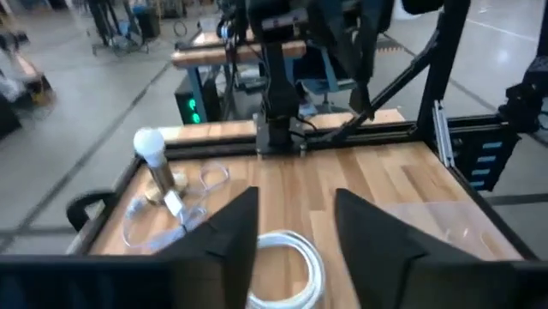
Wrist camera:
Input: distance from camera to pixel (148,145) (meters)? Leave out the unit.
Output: 0.55
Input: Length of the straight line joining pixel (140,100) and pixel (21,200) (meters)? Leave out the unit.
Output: 1.73
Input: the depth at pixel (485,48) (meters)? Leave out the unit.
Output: 3.60
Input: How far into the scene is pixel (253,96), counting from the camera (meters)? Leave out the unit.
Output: 2.82
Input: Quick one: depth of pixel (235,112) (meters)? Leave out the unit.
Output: 2.51
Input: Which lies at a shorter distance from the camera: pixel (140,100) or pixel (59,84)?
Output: pixel (140,100)
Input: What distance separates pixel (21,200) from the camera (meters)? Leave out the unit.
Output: 2.07
